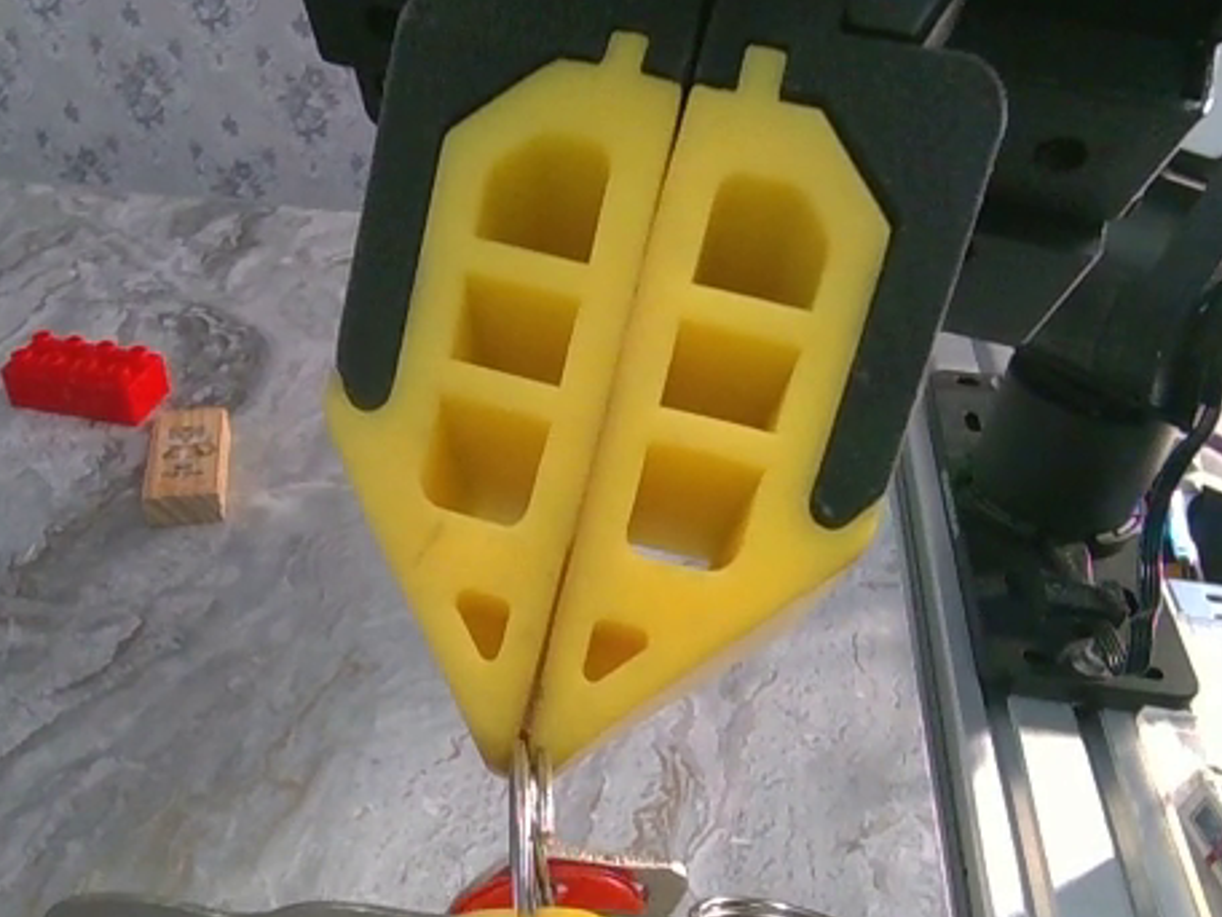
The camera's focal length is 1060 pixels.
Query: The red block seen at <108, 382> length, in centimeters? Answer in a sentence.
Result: Measured end to end, the red block seen at <108, 382> is approximately 7 centimeters.
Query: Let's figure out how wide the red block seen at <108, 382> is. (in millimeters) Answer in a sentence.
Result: Measured across, the red block seen at <108, 382> comes to 35 millimeters.
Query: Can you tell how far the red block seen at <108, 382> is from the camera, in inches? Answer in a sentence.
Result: The red block seen at <108, 382> lies at roughly 18 inches from the camera.
